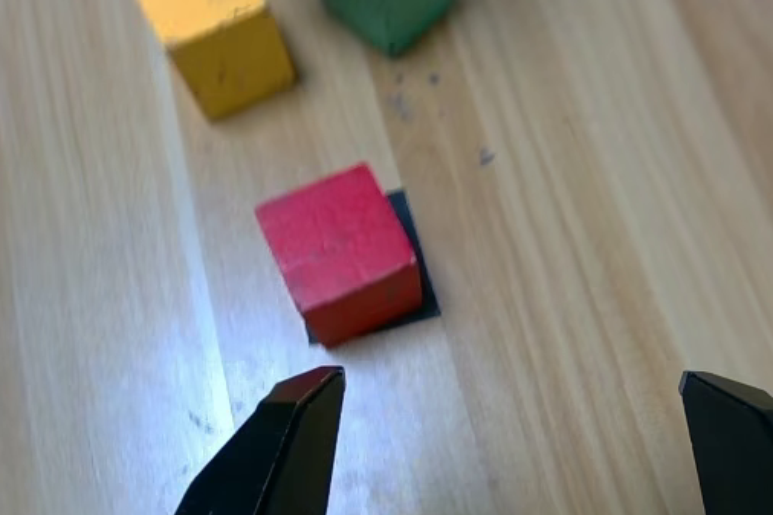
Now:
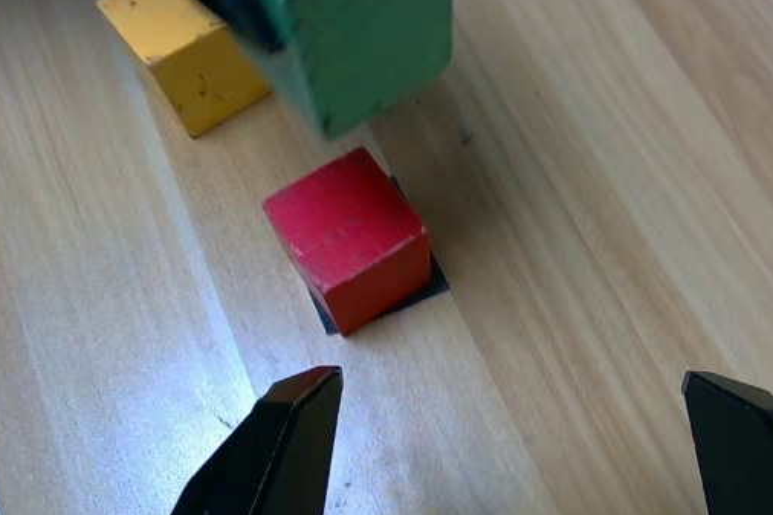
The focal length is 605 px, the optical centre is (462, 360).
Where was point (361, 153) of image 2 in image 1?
[363, 170]
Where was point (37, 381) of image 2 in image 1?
[20, 349]
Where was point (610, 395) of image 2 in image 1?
[584, 450]
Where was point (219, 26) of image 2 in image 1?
[243, 12]
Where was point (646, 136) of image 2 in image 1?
[672, 181]
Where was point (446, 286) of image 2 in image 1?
[437, 312]
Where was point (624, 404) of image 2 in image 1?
[597, 462]
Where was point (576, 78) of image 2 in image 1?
[610, 109]
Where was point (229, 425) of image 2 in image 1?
[199, 422]
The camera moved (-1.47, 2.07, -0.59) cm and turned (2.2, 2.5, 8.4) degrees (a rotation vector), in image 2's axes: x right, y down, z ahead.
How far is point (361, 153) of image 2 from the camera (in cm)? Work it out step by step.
Same point in image 1: (363, 170)
Lens distortion: small
Without the rotation = (363, 170) rotated by (-2.2, -2.5, -8.4) degrees = (312, 212)
Disparity in y = 212 - 153 = 59 px
Pixels from centre = 212 - 360 = -148 px
Depth = (focal length * move down - pixels from centre * move ahead) / disparity = (605 * 2.07 - (-148) * (-0.59)) / 59 = (1252.35 - 87.32) / 59 = 1165.03 / 59 = 19.7 cm
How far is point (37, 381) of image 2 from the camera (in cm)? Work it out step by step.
Same point in image 1: (20, 349)
Lens distortion: small
Without the rotation = (20, 349) rotated by (-2.2, -2.5, -8.4) degrees = (-18, 441)
Disparity in y = 441 - 381 = 60 px
Pixels from centre = 441 - 360 = 81 px
Depth = (focal length * move down - pixels from centre * move ahead) / disparity = (605 * 2.07 - 81 * (-0.59)) / 60 = (1252.35 - (-47.79)) / 60 = 1300.14 / 60 = 21.7 cm
